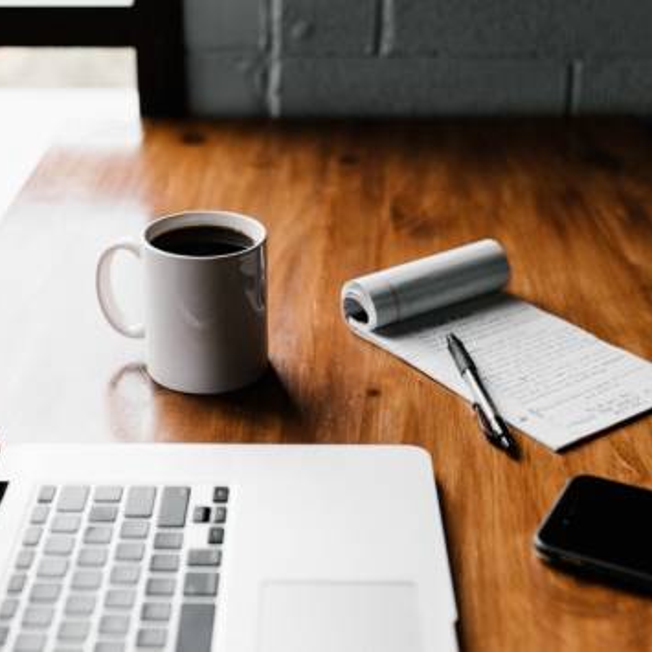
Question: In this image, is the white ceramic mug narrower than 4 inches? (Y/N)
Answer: Y

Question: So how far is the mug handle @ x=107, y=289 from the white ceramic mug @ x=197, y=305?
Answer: Straight line: 3 inches.

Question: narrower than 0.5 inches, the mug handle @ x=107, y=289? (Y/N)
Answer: N

